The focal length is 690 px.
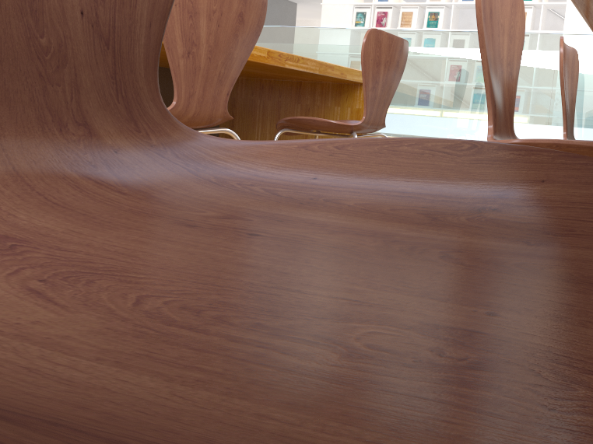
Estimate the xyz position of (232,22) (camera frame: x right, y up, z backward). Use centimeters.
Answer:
(-14, 42, -145)

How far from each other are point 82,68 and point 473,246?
188mm

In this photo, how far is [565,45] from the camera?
6.84 feet

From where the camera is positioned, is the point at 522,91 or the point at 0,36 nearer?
the point at 0,36

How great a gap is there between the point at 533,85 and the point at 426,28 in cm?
635

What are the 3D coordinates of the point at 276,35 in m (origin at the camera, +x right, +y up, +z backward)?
(-0.09, 0.85, -3.14)

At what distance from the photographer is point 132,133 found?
1.09 feet

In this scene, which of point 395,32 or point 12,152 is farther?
point 395,32

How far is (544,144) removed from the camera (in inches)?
41.9

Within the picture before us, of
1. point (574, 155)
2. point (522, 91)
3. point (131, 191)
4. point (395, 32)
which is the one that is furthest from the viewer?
point (395, 32)

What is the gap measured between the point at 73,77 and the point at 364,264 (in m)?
0.17

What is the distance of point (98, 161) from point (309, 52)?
288 cm

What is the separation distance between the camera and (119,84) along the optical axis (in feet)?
1.08

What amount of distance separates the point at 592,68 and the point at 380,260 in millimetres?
2718

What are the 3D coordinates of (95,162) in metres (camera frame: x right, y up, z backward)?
(-0.09, 0.03, -0.30)

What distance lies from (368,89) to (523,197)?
1.91 meters

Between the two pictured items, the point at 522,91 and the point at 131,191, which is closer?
the point at 131,191

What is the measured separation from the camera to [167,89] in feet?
9.40

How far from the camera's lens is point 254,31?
1547 millimetres

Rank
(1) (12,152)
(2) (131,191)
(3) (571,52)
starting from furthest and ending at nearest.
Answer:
(3) (571,52) → (2) (131,191) → (1) (12,152)

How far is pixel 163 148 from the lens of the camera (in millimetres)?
346

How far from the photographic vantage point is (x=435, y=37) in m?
2.85

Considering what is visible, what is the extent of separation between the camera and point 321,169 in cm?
38
